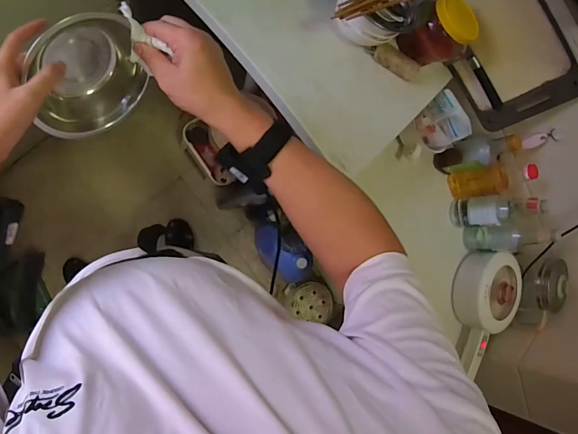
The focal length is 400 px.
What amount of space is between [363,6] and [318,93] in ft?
0.547

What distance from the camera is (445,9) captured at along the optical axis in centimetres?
59.1

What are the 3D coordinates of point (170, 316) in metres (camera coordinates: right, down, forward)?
(-0.103, 0.089, 0.331)

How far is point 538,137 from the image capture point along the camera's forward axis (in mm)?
749

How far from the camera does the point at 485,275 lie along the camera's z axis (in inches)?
33.12

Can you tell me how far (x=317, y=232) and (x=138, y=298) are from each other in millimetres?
191

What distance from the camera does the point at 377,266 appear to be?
39.1cm

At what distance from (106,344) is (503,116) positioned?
86.2 centimetres

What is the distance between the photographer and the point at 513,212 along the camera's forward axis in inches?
32.33

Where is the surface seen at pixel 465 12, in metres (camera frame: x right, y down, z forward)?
(0.351, -0.361, 0.604)

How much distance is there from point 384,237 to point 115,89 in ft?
1.116

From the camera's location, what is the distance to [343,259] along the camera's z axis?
40.7cm

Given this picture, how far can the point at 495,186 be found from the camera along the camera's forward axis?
0.821 metres

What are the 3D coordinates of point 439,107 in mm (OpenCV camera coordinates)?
(338, -230, 793)

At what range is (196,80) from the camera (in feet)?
1.202

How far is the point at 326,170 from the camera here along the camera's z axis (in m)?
0.397

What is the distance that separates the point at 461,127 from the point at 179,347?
2.403ft

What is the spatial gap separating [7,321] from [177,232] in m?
0.672
